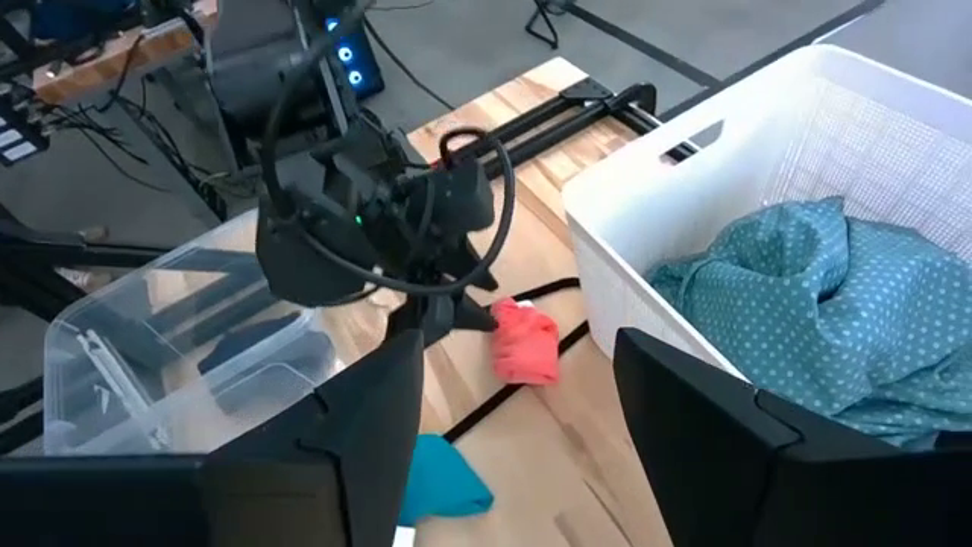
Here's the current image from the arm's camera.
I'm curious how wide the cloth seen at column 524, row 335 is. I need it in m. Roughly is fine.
0.07 m
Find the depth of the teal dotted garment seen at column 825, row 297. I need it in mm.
326 mm
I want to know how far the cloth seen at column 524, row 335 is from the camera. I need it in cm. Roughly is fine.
52 cm
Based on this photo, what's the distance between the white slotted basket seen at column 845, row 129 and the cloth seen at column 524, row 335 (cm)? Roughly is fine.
36 cm
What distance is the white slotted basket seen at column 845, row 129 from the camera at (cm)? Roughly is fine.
45 cm
